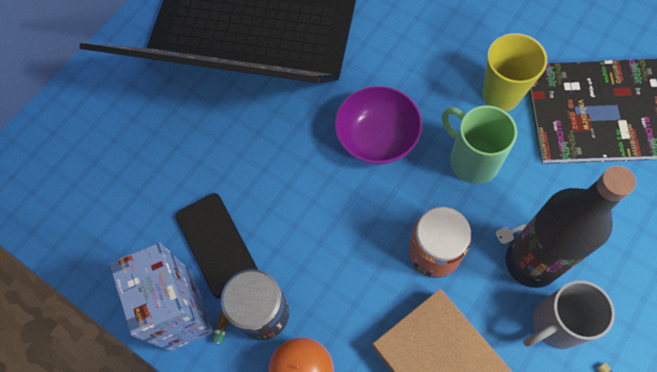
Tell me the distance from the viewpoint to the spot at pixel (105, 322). roughly 83.8 cm
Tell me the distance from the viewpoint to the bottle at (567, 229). roughly 64.4 cm
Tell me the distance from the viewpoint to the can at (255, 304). roughly 72.7 cm
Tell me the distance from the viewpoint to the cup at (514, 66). roughly 91.5 cm
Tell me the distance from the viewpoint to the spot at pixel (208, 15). roughly 101.3 cm
